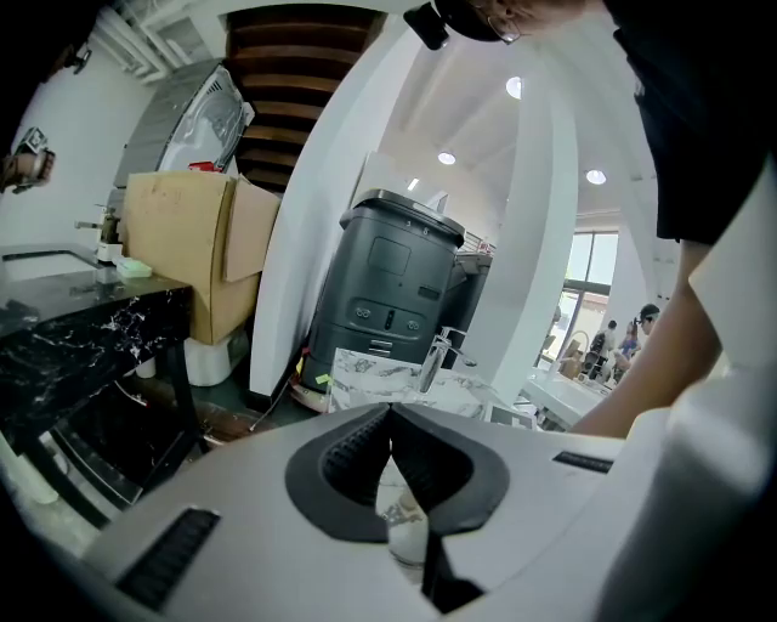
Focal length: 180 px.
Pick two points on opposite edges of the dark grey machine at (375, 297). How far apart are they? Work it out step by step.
Physical size ≈ 52.1 cm
Opposite edges: (325, 282), (438, 316)
Size in pixels = √((438 − 325)² + (316 − 282)²) = 118 px
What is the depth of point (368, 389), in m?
0.377
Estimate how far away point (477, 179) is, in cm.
374.9
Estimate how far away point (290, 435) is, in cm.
6.6
